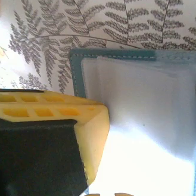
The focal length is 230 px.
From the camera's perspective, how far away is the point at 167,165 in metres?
0.115

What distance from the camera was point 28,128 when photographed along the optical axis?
8.4 centimetres

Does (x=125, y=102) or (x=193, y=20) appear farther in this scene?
(x=125, y=102)

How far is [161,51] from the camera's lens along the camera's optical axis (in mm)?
103

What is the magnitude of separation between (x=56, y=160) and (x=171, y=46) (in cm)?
6.8

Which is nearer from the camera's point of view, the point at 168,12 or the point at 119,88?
the point at 168,12

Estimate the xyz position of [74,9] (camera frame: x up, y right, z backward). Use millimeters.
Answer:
(48, -13, -131)

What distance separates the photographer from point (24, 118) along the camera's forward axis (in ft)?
0.305

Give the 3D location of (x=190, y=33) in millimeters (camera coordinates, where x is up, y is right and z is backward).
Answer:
(26, 37, -93)

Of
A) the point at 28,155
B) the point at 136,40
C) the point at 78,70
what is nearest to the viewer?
the point at 28,155

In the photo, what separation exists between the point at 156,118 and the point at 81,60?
0.057m

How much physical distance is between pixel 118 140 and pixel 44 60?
3.03 inches

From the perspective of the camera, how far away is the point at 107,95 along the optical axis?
0.131m

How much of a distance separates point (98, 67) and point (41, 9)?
0.180 ft

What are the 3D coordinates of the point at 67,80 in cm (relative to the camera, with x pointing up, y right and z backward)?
(1.1, -2.0, -15.6)

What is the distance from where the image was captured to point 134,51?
112 millimetres

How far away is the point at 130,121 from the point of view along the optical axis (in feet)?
0.405

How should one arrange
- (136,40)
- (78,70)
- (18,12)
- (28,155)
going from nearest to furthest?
(28,155), (136,40), (78,70), (18,12)

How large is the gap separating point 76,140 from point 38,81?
0.096m

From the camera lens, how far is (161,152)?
115mm

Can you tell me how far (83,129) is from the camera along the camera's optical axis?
97 mm

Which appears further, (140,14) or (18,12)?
(18,12)

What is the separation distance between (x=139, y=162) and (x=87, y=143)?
43 mm
